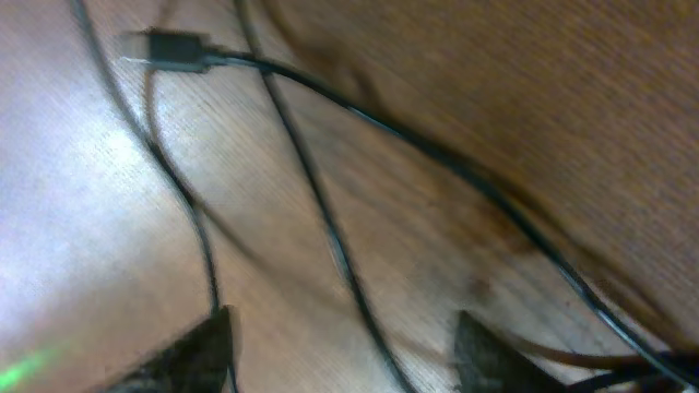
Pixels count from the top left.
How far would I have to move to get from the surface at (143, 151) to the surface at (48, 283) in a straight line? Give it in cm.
10.2 centimeters
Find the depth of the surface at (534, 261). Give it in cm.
10.7 centimeters
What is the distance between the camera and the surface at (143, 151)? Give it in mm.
145 millimeters
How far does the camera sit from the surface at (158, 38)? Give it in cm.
12.5 centimeters
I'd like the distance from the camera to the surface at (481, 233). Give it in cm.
11.0 centimeters
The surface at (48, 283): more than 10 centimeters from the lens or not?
Yes
